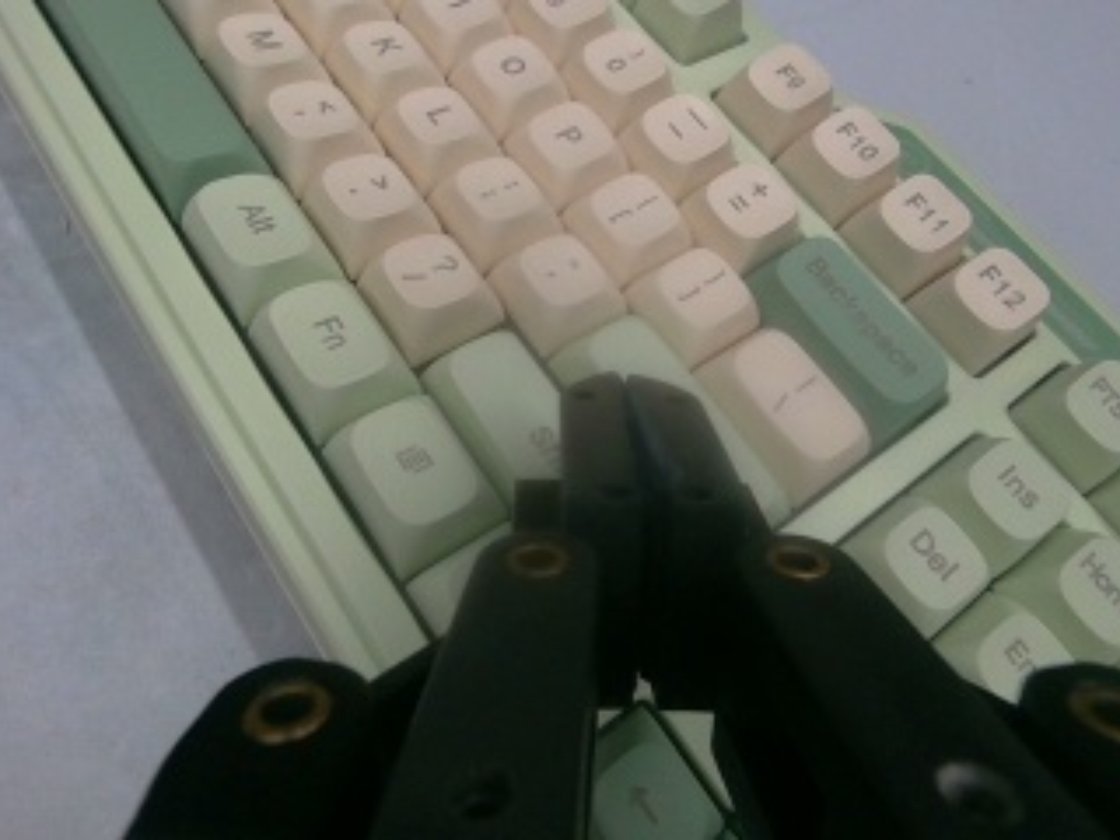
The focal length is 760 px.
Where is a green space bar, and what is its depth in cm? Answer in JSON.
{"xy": [159, 96], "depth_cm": 12.4}
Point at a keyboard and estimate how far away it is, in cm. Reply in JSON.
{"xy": [435, 204], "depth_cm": 12.9}
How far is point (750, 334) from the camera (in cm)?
12.6
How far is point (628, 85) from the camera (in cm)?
14.1
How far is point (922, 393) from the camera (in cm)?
12.2
